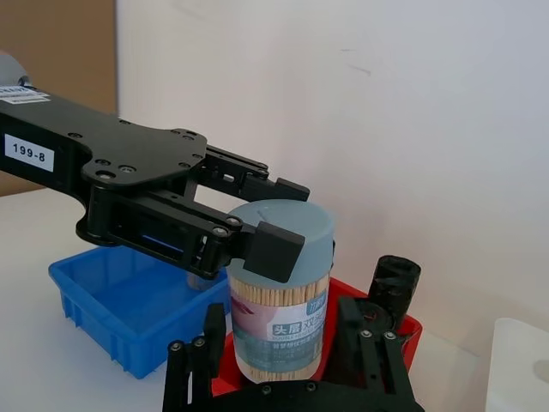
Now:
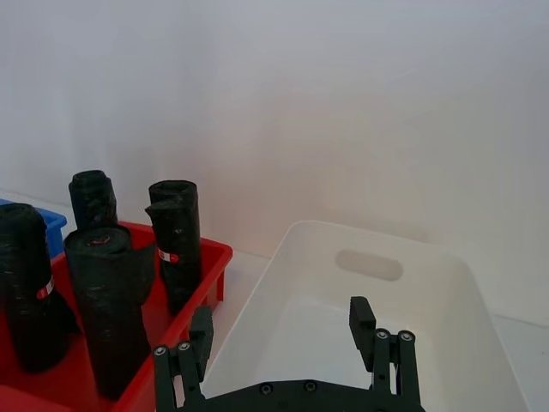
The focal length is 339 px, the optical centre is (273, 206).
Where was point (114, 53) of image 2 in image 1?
[336, 122]
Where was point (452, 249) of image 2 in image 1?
out of view
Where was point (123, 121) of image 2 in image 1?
[325, 178]
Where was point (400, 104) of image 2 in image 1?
out of view
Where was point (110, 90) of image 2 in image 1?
[321, 150]
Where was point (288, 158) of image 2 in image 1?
[491, 248]
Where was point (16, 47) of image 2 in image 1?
[249, 103]
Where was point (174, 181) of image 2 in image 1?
[398, 258]
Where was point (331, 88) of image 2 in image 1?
out of view
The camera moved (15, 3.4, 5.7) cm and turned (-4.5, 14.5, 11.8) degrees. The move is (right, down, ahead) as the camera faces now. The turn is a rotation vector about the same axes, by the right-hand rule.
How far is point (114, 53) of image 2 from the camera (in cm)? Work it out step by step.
In image 1: (336, 122)
Lens distortion: small
Corrected for the turn = (336, 122) rotated by (4.5, -14.5, -11.8) degrees = (229, 92)
Parallax in x = 229 - 114 = 115 px
Pixels from centre = 229 - 273 = -44 px
Depth = (focal length · move right - pixels from centre · move ahead) / parallax = (339 · 15 - (-44) · 5.7) / 115 = (5085 - (-250.8)) / 115 = 5335.8 / 115 = 46.4 cm
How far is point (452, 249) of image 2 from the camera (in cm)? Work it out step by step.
In image 1: out of view, so can't triangulate
Depth by eye ≈ 42.8 cm
